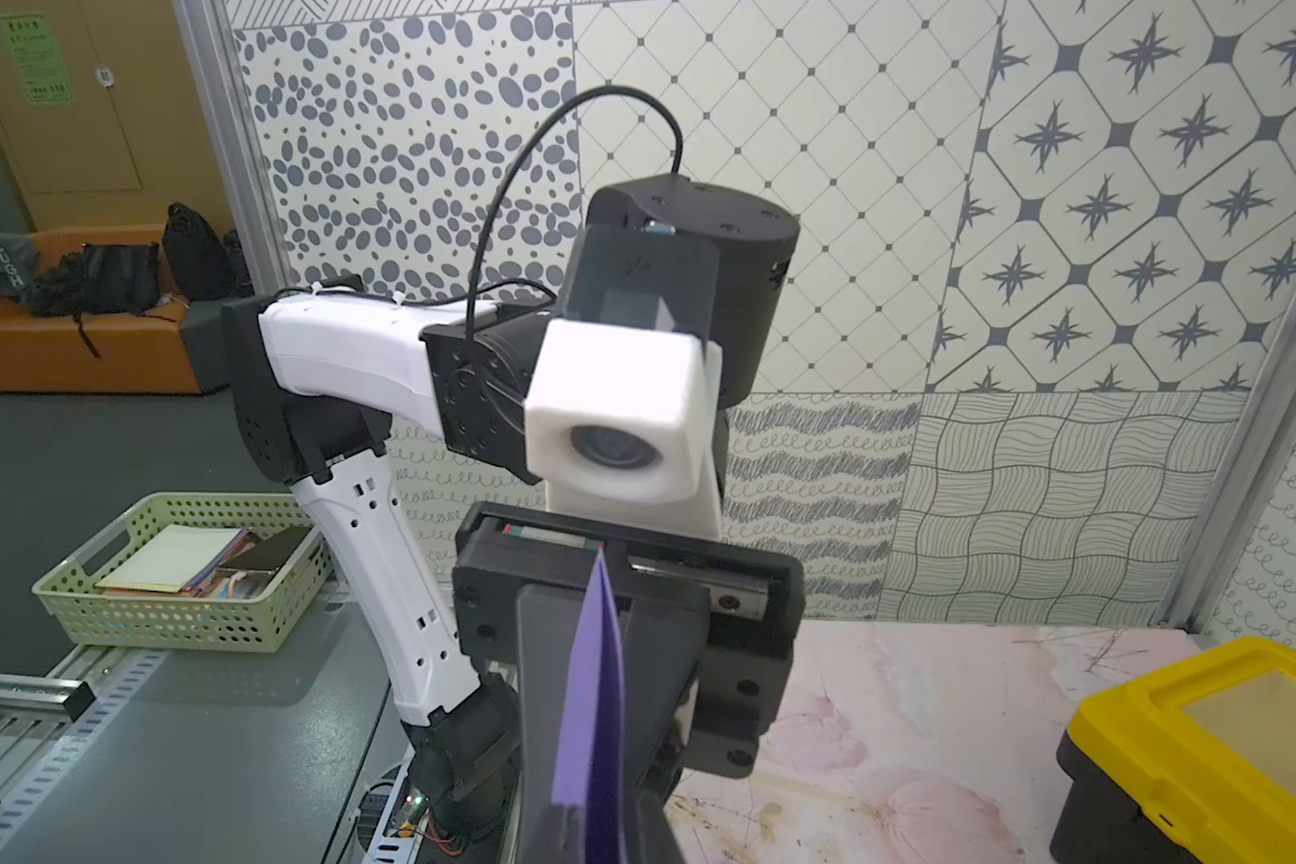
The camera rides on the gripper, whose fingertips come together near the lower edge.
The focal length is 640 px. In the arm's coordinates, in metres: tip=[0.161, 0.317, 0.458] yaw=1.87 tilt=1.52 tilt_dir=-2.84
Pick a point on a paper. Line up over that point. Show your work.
Paper: at (595, 731)
Where the gripper would land: (597, 832)
Offset right in the picture ≈ 0.000 m
Offset up in the picture ≈ 0.006 m
Picture right, in the arm's axes = (cos(yaw), sin(yaw)) = (cos(1.87), sin(1.87)) = (-0.295, 0.956)
Picture up, in the arm's axes = (-sin(yaw), cos(yaw)) = (-0.956, -0.295)
Move = offset right × picture right + offset up × picture up = 0.000 × (-0.295, 0.956) + 0.006 × (-0.956, -0.295) = (-0.006, -0.002) m
Target = tip + move = (0.161, 0.317) + (-0.006, -0.002) = (0.155, 0.315) m
Distance to move = √((-0.006)² + (-0.002)²) = 0.006 m
Lined up already (within 0.02 m)? 0.006 < 0.02, so yes
